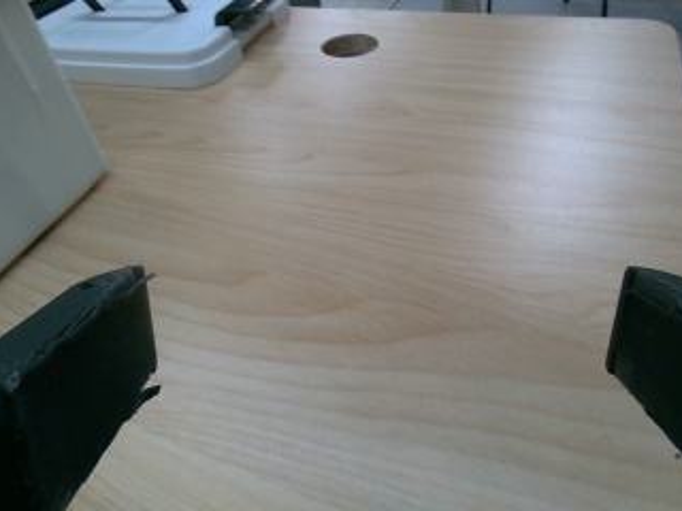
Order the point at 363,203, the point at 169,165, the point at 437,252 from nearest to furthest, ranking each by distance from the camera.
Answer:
the point at 437,252, the point at 363,203, the point at 169,165

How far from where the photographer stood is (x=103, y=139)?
328 millimetres

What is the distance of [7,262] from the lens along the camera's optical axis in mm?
237

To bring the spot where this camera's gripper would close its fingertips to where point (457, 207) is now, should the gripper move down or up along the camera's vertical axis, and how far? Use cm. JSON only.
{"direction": "up", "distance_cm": 3.2}

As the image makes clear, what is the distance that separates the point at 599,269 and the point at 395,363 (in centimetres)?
10.3

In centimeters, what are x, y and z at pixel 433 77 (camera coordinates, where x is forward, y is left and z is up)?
(34.5, -6.9, 13.3)

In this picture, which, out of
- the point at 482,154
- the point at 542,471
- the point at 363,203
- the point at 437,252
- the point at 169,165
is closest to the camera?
the point at 542,471

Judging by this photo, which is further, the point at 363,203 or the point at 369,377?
the point at 363,203

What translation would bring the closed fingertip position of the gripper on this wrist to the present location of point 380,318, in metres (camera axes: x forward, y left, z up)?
(0.086, -0.008, -0.020)

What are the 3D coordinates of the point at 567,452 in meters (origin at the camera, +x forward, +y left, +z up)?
(0.154, -0.076, -0.066)

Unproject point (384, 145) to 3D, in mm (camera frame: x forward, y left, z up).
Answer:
(289, -27, 68)

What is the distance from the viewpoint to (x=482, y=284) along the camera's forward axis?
0.21m

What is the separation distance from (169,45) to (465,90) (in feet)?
0.77

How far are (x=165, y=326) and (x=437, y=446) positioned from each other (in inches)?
4.97

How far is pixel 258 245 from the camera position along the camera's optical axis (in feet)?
0.78

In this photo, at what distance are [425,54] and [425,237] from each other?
0.21 meters

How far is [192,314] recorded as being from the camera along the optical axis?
0.21m

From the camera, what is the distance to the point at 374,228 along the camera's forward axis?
0.781 feet

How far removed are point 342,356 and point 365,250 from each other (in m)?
0.06

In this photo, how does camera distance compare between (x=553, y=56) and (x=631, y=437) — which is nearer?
(x=631, y=437)

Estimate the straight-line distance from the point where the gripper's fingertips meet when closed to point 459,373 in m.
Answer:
0.08

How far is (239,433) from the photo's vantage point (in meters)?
0.17

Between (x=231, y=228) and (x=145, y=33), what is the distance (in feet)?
0.81

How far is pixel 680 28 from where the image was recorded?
1818 millimetres

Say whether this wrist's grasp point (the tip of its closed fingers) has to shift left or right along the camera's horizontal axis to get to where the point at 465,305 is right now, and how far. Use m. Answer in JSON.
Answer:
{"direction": "right", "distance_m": 0.044}

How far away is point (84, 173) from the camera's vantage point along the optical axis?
0.894ft

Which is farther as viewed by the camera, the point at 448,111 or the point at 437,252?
the point at 448,111
